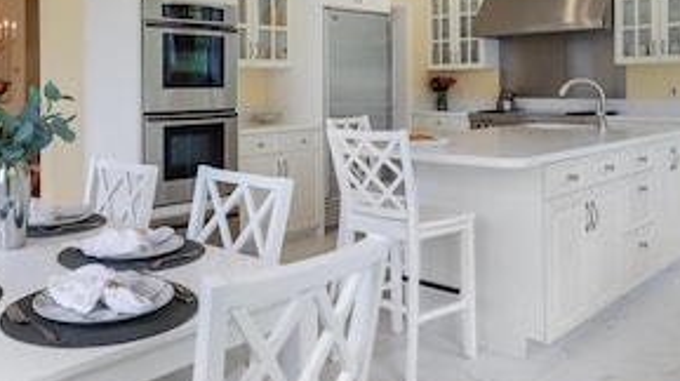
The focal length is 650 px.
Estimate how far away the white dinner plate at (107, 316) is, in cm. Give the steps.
Edge pixels: (35, 313), (175, 292)
Actual size ≈ 28.5 cm
Size in pixels = √((175 - 35)² + (313 - 292)²) = 142 px
Depth = focal length · actual size / size in pixels = 650 · 28.5 / 142 = 130.5 cm
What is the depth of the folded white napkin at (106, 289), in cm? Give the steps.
Edge pixels: (47, 291), (147, 292)
Actual size ≈ 20.3 cm
Size in pixels = √((147 - 47)² + (292 - 291)²) = 100 px
Depth = focal length · actual size / size in pixels = 650 · 20.3 / 100 = 131.9 cm
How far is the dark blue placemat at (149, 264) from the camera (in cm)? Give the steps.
Edge pixels: (58, 263), (205, 253)
Actual size ≈ 39.0 cm
Size in pixels = √((205 - 58)² + (263 - 253)²) = 147 px
Depth = focal length · actual size / size in pixels = 650 · 39.0 / 147 = 172.4 cm
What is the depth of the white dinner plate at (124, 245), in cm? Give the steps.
Edge pixels: (78, 246), (184, 243)
Actual size ≈ 28.7 cm
Size in pixels = √((184 - 78)² + (246 - 243)²) = 106 px
Depth = focal length · actual size / size in pixels = 650 · 28.7 / 106 = 176.0 cm
